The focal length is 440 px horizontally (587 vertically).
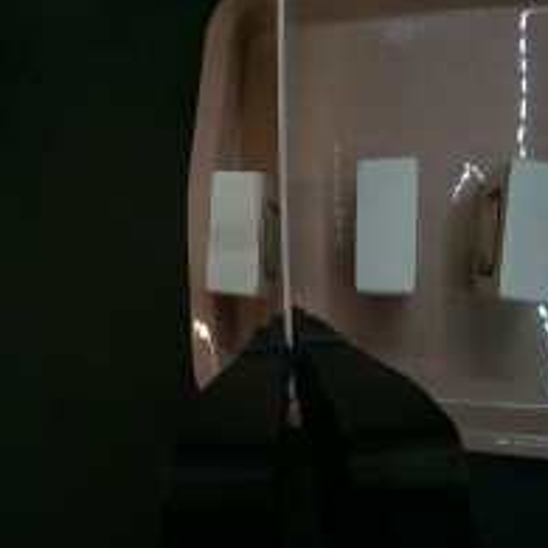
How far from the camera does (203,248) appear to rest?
211 mm

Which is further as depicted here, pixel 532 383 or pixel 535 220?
pixel 532 383

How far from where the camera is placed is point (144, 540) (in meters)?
0.22

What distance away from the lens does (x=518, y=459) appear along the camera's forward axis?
187mm

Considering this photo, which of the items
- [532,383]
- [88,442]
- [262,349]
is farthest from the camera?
[88,442]

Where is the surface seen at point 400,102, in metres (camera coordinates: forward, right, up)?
(0.201, 0.058, 0.059)

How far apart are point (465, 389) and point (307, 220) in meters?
0.09

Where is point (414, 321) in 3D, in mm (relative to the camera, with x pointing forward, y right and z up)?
(194, 61, -16)

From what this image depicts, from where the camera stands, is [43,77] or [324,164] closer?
[324,164]

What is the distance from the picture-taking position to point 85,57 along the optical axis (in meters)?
0.25

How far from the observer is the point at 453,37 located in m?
0.20

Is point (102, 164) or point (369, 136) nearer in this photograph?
point (369, 136)

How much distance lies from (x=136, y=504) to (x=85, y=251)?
106mm

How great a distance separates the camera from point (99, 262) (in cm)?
24.2

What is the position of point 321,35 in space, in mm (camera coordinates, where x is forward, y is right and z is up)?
(213, 23, 87)

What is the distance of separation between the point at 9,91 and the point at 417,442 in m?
0.29

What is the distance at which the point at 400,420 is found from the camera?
0.08m

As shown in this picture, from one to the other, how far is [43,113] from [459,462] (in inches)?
10.58

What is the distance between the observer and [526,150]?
187mm

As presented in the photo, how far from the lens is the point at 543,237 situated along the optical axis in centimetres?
14.5

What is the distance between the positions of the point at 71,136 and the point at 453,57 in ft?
0.68

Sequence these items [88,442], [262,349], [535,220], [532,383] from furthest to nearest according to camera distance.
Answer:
[88,442] → [532,383] → [535,220] → [262,349]

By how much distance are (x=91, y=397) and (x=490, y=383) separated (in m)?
0.20
